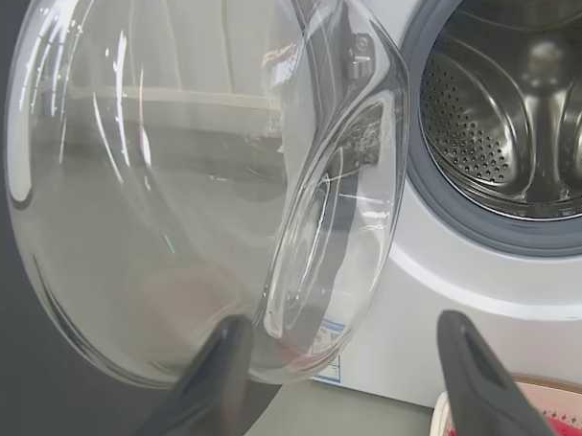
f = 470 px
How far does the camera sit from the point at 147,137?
22.4 cm

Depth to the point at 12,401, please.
19.7 cm

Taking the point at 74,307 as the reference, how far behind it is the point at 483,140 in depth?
57.5 cm

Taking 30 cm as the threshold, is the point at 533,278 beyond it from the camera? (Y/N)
Y

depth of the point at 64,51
19.3 cm

